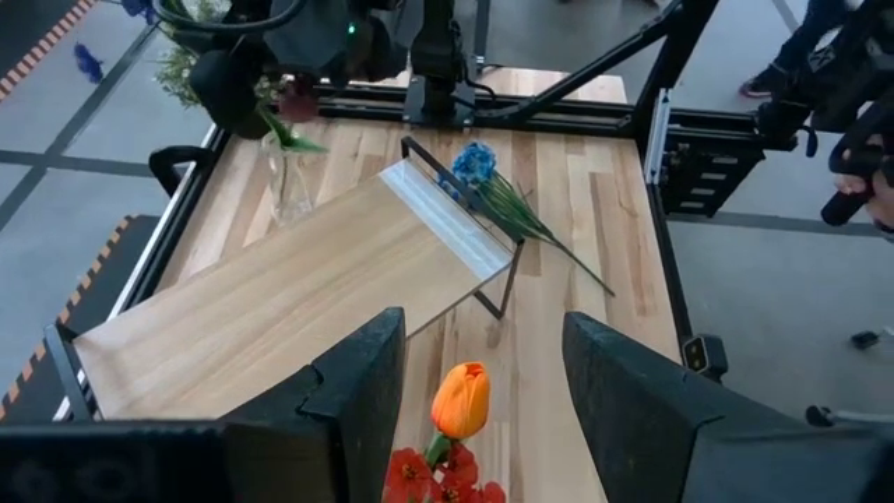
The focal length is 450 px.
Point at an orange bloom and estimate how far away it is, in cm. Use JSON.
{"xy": [461, 398], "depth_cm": 27.9}
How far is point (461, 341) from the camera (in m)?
0.597
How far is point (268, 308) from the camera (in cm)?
45.5
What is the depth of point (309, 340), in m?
0.437
